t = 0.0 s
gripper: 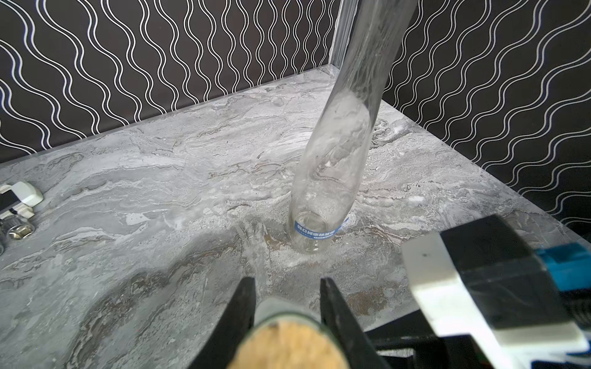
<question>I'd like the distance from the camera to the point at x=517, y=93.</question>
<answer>The depth is 16.2 inches.</answer>
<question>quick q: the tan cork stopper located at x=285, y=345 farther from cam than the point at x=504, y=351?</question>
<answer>No.</answer>
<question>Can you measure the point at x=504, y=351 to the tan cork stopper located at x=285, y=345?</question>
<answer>Looks like 3.6 inches.</answer>
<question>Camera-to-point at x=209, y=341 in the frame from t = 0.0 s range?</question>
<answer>2.4 inches.</answer>
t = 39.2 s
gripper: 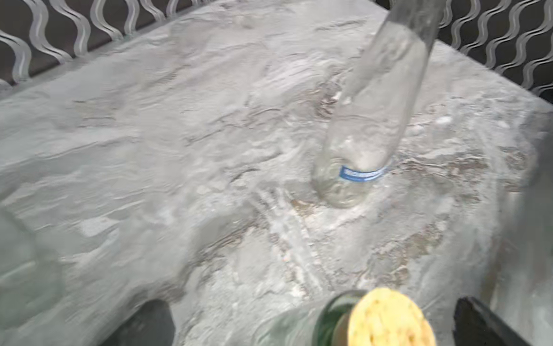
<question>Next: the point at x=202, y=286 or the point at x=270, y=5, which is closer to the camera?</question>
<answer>That's the point at x=202, y=286.</answer>
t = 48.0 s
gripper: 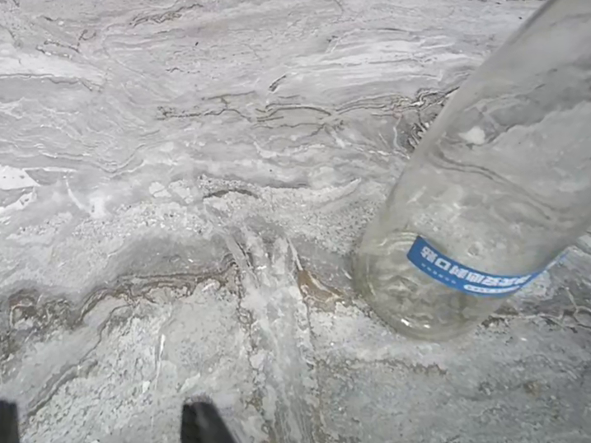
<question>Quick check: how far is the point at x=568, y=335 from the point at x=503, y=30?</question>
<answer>About 11.2 inches.</answer>
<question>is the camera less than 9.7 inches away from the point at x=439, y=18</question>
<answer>No.</answer>
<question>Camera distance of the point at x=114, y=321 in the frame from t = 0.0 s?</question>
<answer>I'd say 10.0 inches.</answer>
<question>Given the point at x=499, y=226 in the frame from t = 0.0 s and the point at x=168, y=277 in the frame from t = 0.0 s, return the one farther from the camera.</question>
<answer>That's the point at x=168, y=277 in the frame from t = 0.0 s.</answer>
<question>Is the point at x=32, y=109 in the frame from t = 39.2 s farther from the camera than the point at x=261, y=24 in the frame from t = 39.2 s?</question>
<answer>No.</answer>
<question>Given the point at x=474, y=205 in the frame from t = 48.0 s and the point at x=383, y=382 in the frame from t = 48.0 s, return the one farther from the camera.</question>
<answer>The point at x=383, y=382 in the frame from t = 48.0 s is farther.</answer>
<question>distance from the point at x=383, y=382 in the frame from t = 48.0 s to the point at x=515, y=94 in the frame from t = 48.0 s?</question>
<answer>Looks like 7.1 inches.</answer>
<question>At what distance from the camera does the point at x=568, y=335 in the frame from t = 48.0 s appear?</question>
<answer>16.8 inches, roughly.</answer>
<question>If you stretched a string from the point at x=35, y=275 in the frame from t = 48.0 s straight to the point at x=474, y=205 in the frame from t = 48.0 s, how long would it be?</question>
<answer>Estimated: 9.9 inches.</answer>
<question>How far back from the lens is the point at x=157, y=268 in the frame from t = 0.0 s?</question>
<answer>It's roughly 11.6 inches from the lens.</answer>
